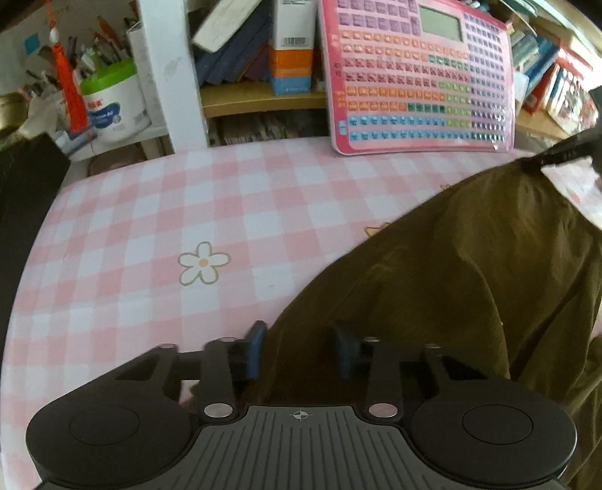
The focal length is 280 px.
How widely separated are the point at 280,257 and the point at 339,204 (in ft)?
0.238

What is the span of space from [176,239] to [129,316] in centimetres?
7.1

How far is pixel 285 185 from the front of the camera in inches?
9.63

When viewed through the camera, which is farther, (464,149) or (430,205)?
(464,149)

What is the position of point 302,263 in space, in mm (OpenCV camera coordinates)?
(0, 2, 199)

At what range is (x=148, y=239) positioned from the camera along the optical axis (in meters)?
0.207

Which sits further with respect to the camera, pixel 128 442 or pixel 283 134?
pixel 283 134

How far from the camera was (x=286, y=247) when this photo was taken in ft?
0.675

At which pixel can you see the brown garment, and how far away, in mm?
(470, 271), 158 mm

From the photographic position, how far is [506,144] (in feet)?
1.043

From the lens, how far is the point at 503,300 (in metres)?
0.174

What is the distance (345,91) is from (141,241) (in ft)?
0.758

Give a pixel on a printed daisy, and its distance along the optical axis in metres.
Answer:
(203,262), 0.196 metres

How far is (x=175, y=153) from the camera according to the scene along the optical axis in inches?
10.79

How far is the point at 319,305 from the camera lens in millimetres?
157

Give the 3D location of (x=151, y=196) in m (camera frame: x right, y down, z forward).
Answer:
(-0.143, -0.060, 0.236)

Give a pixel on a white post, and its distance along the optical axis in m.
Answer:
(169, 68), 0.197 m

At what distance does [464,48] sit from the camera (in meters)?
0.234

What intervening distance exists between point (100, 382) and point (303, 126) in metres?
0.329

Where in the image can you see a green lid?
(109,76)

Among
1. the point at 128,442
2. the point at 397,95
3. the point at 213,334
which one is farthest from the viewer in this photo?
the point at 397,95

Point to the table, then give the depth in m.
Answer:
(158, 226), 0.214 m

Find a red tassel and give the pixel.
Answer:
(68,87)
